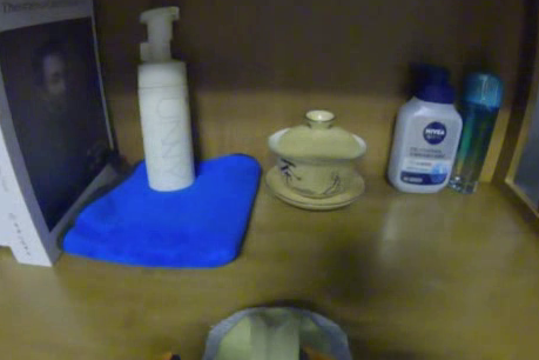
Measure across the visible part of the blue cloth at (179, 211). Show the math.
Physical span ≈ 13.2 cm
Endpoints: (82, 211), (250, 211)
Span in the image = 250 - 82 = 168 px
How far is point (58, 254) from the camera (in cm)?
26.6
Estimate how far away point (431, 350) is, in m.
0.184
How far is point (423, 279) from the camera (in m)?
0.239
